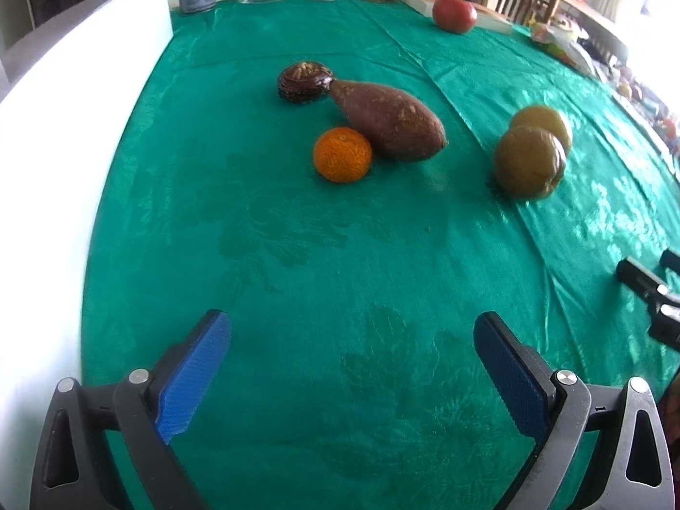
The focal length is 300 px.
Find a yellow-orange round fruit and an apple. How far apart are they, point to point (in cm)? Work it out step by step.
Yellow-orange round fruit: pixel (342, 151), depth: about 14.9 cm
Apple: pixel (455, 15), depth: about 32.8 cm
Difference in the image plane: about 30.5 cm
Depth difference = 32.8 - 14.9 = 17.9 cm
Straight-line distance = sqrt(difference in the image plane^2 + depth difference^2) = sqrt(30.5^2 + 17.9^2) = 35.4 cm
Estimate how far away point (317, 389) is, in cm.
10.6
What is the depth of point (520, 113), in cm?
18.2
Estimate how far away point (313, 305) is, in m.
0.125
